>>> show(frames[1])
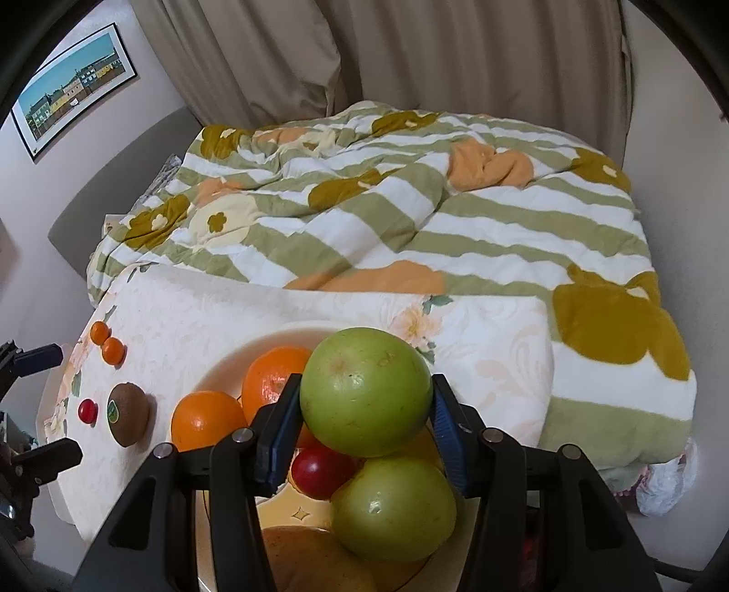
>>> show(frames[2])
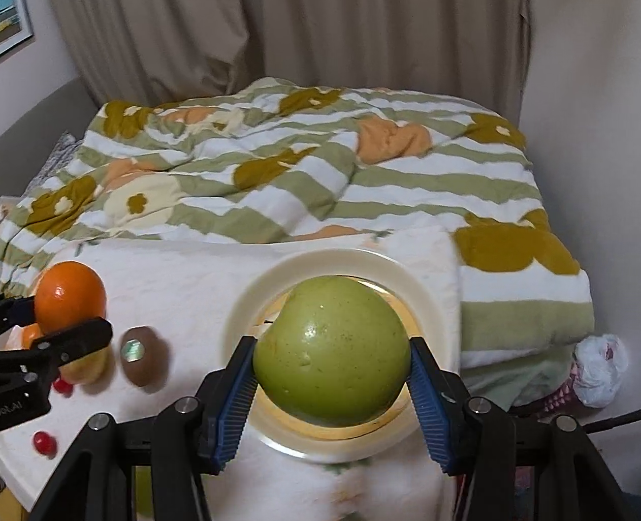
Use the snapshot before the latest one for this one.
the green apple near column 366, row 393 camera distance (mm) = 87
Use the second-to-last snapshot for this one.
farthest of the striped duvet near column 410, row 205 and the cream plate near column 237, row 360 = striped duvet
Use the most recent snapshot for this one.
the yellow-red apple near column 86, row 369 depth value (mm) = 248
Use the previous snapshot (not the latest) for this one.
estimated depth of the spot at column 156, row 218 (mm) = 832
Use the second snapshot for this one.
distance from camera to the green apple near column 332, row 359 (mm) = 89
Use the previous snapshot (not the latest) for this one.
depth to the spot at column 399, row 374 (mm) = 90
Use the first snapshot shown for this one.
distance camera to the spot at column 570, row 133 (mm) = 730
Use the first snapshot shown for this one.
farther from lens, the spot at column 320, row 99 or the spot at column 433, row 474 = spot at column 320, row 99
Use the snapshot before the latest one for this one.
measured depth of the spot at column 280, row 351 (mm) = 147
